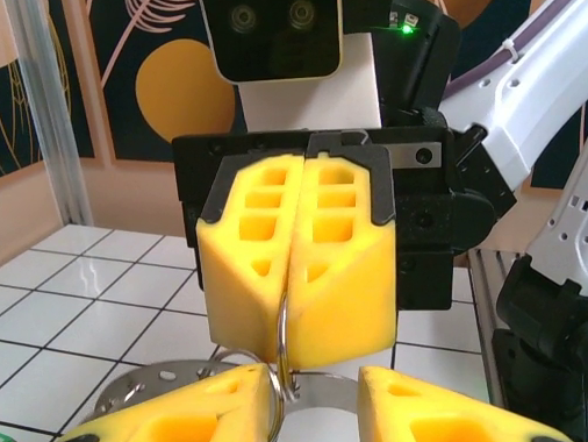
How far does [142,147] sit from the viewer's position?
0.817m

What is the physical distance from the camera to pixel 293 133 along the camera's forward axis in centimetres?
15.9

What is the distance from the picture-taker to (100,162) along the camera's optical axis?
33.54 inches

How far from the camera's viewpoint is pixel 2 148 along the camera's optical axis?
0.751 m

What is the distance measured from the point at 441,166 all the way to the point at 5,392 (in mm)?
511

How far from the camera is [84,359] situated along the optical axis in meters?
0.522

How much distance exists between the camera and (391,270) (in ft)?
0.363

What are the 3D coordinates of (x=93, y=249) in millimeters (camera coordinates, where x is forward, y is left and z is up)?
(758, 328, -47)

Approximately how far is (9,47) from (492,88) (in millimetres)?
774

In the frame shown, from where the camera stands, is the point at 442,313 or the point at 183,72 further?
the point at 183,72

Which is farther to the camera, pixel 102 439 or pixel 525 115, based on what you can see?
pixel 525 115

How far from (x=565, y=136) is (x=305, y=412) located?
51.4 cm

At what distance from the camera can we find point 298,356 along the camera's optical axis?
9.5cm

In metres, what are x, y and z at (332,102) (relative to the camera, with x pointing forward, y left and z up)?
(0.167, -0.014, 0.043)

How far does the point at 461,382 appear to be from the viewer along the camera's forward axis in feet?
1.566

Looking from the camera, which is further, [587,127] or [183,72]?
[183,72]

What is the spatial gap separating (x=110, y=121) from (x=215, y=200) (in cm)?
76.9
